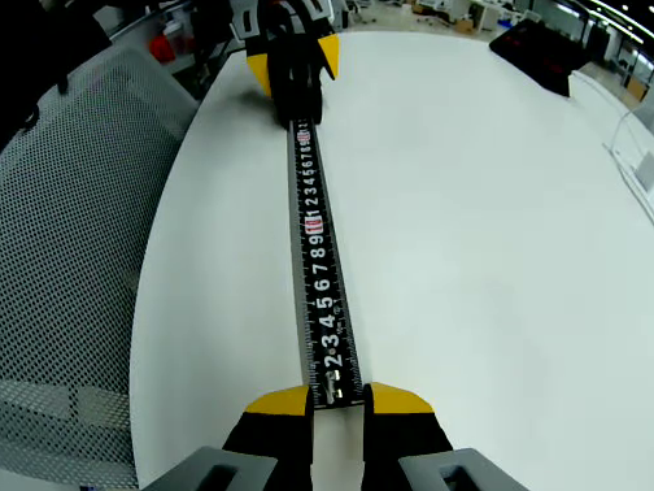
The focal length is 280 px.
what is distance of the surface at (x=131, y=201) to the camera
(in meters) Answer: 0.212 m
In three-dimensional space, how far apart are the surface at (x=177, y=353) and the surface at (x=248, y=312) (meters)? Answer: 0.054 m
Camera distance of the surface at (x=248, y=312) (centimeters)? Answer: 15.2 cm
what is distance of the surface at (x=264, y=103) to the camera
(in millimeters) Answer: 281 mm
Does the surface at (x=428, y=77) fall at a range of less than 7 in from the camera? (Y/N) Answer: N
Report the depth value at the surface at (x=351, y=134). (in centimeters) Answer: 23.1 cm
